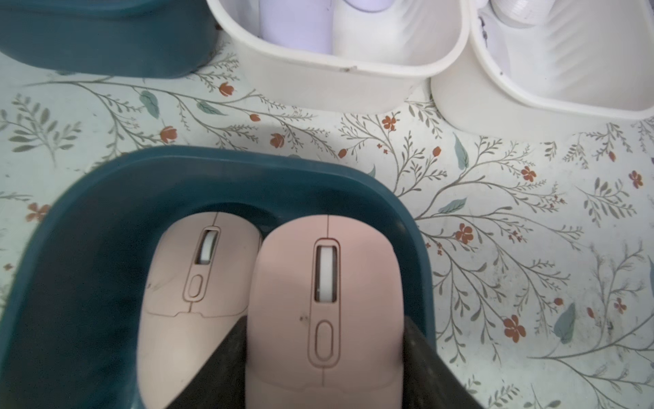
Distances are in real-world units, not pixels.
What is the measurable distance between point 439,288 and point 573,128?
0.162m

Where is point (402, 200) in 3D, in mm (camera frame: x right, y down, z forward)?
(64, 0, 189)

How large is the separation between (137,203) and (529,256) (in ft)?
0.940

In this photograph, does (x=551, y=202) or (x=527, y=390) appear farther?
(x=551, y=202)

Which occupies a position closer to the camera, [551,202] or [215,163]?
[215,163]

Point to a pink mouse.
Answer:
(325, 276)

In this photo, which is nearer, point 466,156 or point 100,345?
point 100,345

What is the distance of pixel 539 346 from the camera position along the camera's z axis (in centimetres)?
18.1

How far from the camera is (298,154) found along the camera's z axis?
183 millimetres

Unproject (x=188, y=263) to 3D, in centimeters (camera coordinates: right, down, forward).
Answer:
(-7.2, 3.1, 12.2)

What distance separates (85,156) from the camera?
157 mm

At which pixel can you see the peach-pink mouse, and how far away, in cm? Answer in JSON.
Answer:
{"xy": [325, 319], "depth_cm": 8.1}

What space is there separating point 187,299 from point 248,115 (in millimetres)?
129

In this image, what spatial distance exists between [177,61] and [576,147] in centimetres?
36.8

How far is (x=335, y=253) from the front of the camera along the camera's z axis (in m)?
0.092

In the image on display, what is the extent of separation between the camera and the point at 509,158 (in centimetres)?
21.5

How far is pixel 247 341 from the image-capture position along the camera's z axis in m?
0.083

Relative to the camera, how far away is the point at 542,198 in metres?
0.211

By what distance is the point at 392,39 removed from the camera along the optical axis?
215 mm
